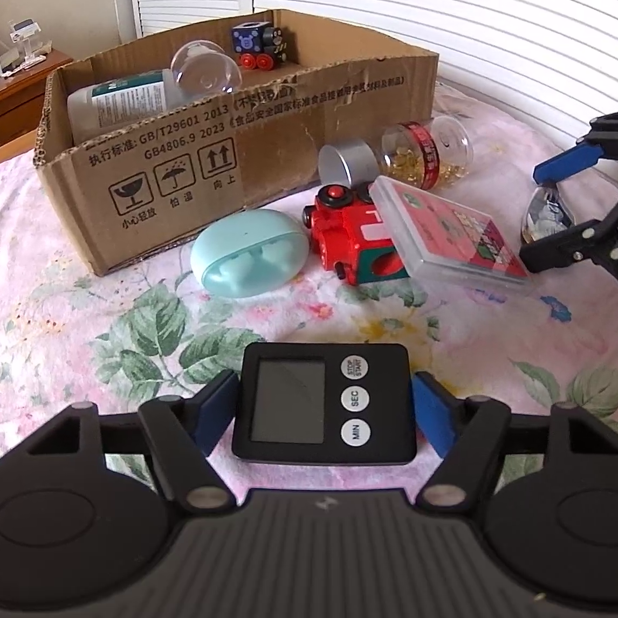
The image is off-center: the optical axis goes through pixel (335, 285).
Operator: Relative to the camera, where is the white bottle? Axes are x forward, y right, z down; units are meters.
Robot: (0.239, -0.151, -0.132)
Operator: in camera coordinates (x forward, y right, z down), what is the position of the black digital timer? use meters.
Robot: (0.145, -0.001, 0.045)
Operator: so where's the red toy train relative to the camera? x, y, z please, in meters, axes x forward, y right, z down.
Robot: (0.188, 0.013, -0.020)
